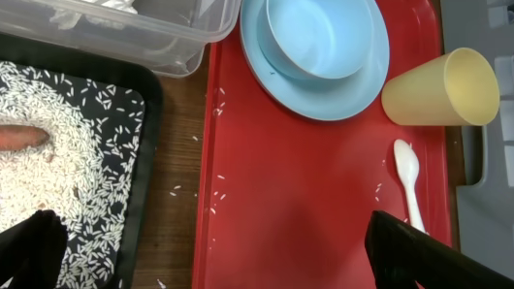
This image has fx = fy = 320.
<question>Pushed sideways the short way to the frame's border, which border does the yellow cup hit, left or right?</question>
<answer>right</answer>
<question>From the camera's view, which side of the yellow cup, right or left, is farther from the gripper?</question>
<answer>right</answer>
